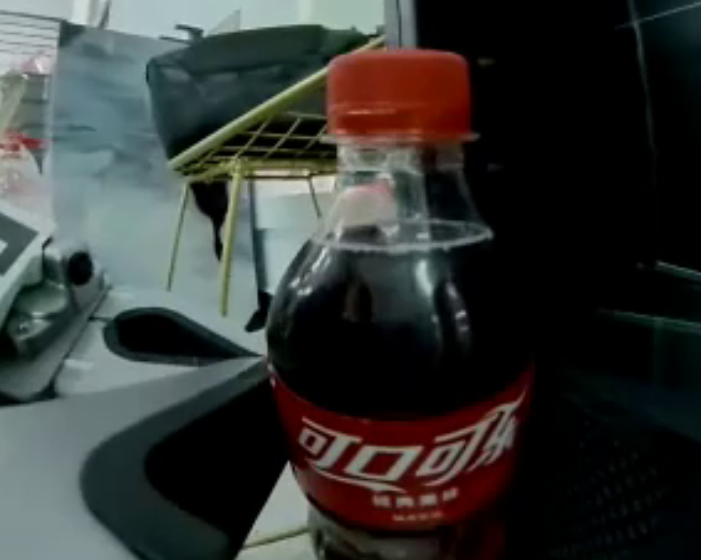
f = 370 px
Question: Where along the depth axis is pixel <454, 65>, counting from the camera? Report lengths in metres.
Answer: 0.065 m

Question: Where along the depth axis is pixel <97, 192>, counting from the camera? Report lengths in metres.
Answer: 0.777 m

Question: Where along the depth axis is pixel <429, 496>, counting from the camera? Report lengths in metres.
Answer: 0.076 m

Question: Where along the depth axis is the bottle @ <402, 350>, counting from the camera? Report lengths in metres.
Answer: 0.066 m

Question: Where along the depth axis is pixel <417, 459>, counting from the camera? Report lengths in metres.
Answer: 0.072 m

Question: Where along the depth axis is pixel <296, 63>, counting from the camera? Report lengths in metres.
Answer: 0.456 m

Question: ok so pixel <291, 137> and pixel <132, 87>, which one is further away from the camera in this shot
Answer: pixel <132, 87>

